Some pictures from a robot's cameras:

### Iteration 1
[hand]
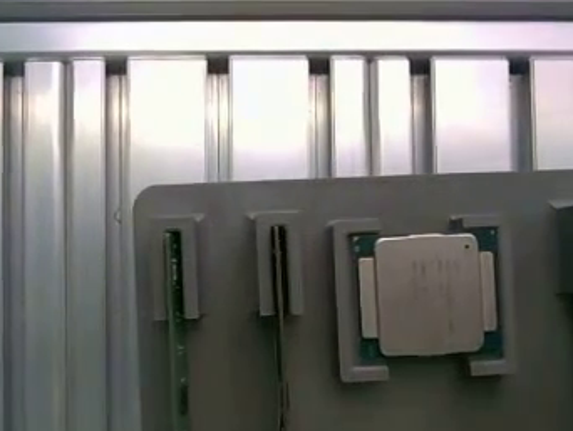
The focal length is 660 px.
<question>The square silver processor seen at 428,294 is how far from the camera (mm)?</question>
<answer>239</answer>
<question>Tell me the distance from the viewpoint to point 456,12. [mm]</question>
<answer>278</answer>
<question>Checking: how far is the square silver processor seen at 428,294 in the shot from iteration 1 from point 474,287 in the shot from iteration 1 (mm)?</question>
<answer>17</answer>

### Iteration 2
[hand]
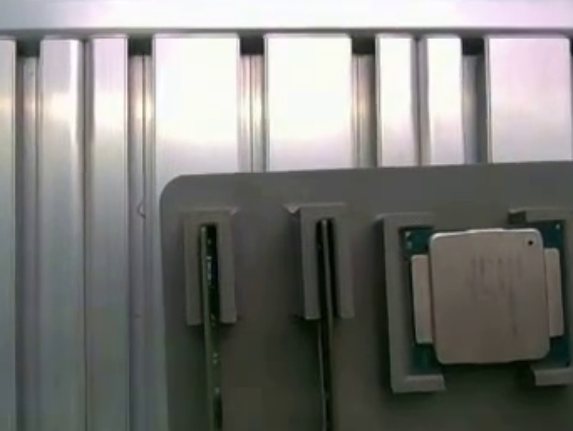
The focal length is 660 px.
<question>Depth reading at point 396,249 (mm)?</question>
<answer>219</answer>
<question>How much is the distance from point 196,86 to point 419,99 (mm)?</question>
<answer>80</answer>

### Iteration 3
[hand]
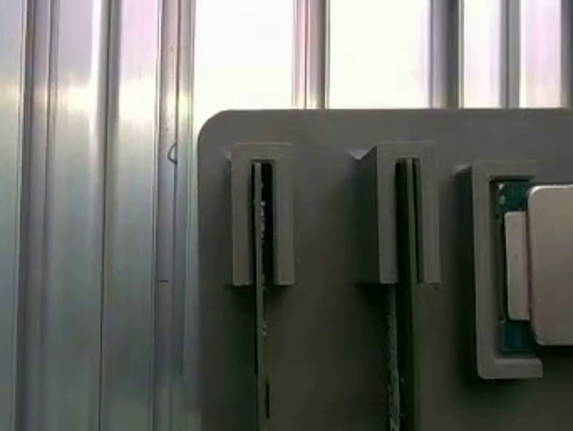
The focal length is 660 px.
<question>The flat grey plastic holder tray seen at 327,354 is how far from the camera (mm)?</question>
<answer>183</answer>
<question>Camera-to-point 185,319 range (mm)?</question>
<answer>188</answer>

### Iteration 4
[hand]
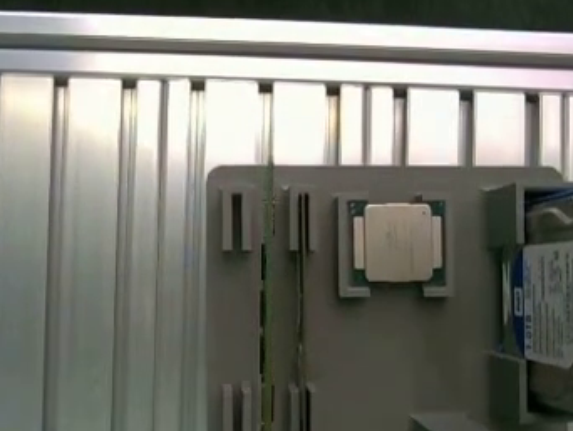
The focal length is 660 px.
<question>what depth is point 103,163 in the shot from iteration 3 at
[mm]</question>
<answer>191</answer>
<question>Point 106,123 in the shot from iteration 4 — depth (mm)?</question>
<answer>382</answer>
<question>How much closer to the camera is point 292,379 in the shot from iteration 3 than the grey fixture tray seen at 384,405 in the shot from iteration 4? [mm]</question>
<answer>193</answer>
